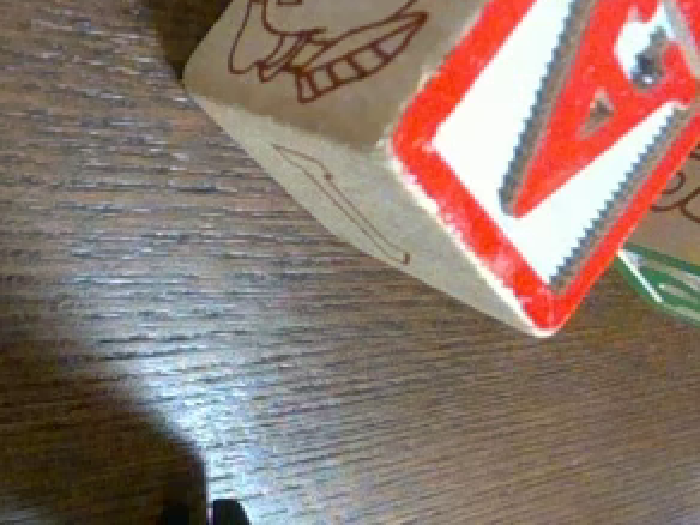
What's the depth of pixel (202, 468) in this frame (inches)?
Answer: about 3.7 in
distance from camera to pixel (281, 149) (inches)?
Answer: about 2.7 in
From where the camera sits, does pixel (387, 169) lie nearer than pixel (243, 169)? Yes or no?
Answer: yes
